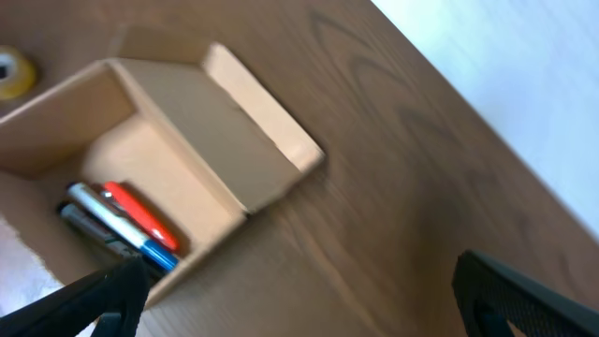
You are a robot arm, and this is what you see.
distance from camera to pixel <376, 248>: 382 millimeters
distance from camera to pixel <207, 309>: 327 millimeters
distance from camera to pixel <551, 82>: 347 millimeters
